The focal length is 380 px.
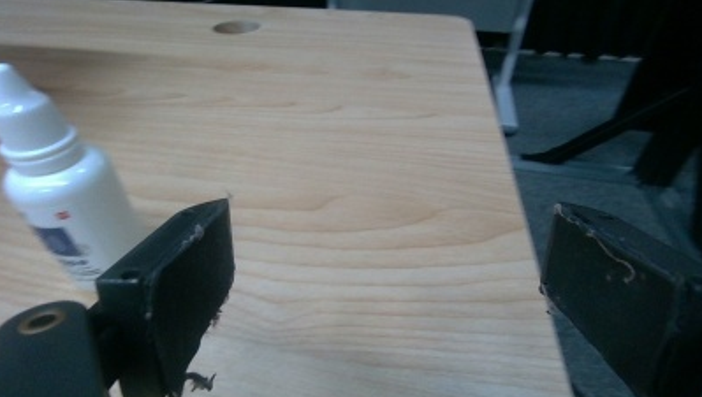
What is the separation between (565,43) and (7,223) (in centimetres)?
201.0

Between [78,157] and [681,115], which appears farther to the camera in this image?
[681,115]

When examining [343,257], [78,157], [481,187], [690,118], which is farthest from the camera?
[690,118]

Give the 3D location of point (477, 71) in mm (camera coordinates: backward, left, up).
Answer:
(-321, -106, 107)

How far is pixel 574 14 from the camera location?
1.62 metres

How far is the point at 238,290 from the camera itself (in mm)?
150

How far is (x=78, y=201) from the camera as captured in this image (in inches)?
4.84

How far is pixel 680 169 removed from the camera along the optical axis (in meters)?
1.07

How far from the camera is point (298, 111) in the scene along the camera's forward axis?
26.4 cm

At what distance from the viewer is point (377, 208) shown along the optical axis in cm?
18.8

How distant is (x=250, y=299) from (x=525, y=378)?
10.1cm

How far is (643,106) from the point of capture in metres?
1.03

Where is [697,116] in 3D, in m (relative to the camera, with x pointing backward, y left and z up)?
(-0.976, -0.885, 0.209)

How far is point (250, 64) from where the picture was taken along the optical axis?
0.33 metres

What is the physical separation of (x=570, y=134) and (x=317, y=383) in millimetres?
1438

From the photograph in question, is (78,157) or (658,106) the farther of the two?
(658,106)

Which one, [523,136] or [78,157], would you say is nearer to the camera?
[78,157]

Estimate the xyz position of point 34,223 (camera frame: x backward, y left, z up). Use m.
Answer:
(-0.123, 0.103, -0.008)

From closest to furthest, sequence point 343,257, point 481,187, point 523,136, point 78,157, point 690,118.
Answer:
point 78,157 → point 343,257 → point 481,187 → point 690,118 → point 523,136

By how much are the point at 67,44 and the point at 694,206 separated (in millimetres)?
1271

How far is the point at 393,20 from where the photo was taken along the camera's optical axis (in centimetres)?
42.8

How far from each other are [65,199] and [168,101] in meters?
0.17

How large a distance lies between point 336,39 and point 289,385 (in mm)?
333
